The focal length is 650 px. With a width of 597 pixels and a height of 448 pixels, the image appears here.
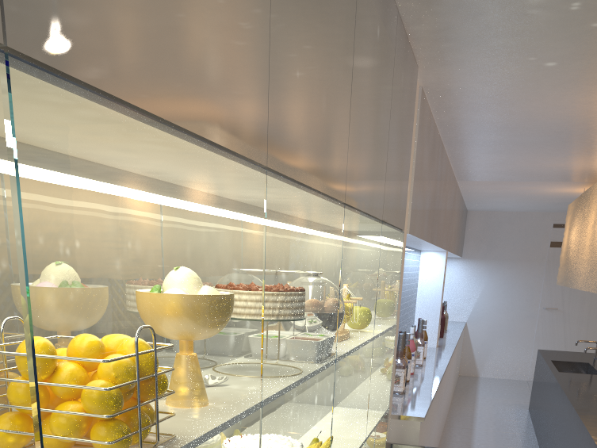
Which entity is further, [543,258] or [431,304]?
[543,258]

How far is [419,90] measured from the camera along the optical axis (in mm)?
1813

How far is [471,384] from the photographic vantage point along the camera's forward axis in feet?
15.9

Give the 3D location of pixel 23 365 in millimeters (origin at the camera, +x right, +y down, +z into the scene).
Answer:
(-128, 62, 301)

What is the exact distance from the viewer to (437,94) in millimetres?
1896

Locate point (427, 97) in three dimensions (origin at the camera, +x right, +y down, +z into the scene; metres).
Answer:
(0.33, -0.30, 1.92)

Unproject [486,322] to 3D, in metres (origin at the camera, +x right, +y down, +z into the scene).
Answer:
(1.47, 0.73, 5.21)

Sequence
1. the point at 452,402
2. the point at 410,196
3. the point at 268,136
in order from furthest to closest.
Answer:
the point at 452,402, the point at 410,196, the point at 268,136

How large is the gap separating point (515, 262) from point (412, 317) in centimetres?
213

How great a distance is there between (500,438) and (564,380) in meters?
0.57

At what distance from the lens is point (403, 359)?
212 cm

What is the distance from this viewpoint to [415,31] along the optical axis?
1436 millimetres

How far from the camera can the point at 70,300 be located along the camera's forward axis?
342mm

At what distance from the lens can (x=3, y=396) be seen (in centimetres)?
29

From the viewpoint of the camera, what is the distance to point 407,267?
116 inches

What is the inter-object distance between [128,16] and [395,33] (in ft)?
3.14

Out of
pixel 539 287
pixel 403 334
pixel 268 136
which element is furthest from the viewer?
pixel 539 287

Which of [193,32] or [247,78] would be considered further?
[247,78]

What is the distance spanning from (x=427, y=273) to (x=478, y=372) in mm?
2095

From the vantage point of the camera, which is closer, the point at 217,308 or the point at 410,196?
the point at 217,308

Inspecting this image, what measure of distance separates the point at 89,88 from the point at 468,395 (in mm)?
4343

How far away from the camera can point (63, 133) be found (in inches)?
13.8

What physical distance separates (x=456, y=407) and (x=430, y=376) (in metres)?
1.61
